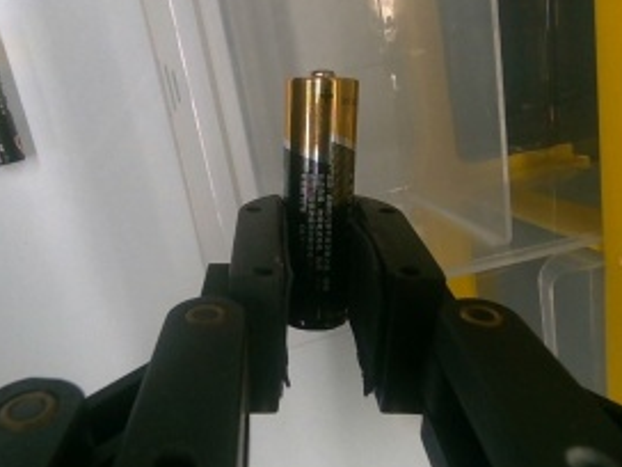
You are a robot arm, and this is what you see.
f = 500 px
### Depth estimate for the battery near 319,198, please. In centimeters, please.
~10 cm

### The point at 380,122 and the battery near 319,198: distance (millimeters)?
~136 mm

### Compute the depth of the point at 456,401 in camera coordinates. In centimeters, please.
~7 cm

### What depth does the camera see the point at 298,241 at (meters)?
~0.10 m

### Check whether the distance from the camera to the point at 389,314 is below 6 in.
yep

